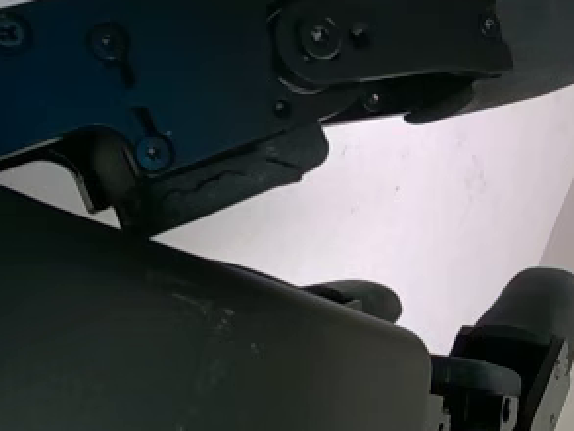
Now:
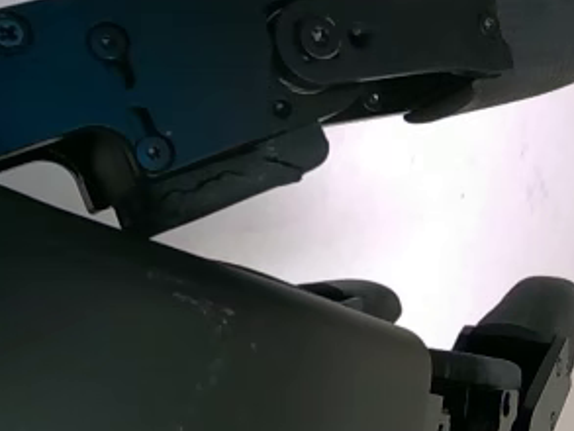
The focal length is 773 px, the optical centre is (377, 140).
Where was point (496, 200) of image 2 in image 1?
[432, 191]
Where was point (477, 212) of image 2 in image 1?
[411, 203]
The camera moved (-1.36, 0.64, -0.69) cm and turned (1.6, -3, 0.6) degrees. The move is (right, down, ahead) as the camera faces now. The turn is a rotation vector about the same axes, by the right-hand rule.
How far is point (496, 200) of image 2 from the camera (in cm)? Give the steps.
Match in image 1: (432, 191)
Lens distortion: small
Corrected for the turn = (432, 191) rotated by (-1.6, 3, -0.6) degrees = (474, 212)
Parallax in x = 474 - 496 = -22 px
Pixels from centre = 474 - 377 = 97 px
Depth = (focal length · move right - pixels from centre · move ahead) / parallax = (773 · (-1.36) - 97 · (-0.69)) / (-22) = (-1051.28 - (-66.93)) / (-22) = -984.35 / (-22) = 44.7 cm
